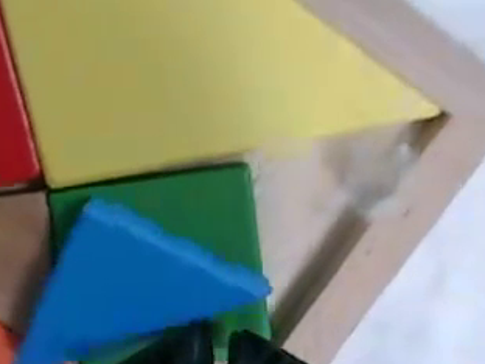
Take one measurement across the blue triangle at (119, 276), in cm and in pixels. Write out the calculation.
True size ≈ 2.7 cm
Endpoints: (93, 200), (140, 336)
Size in pixels = √((140 - 93)² + (336 - 200)²) = 144 px
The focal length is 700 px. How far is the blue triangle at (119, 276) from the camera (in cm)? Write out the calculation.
Distance = focal length × true size / size in pixels = 700 × 2.7 / 144 = 13.1 cm
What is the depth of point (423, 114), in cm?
12.7
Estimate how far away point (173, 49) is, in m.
0.120
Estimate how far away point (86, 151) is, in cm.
12.3
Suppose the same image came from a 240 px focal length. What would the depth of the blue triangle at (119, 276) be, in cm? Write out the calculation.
Distance = focal length × true size / size in pixels = 240 × 2.7 / 144 = 4.5 cm
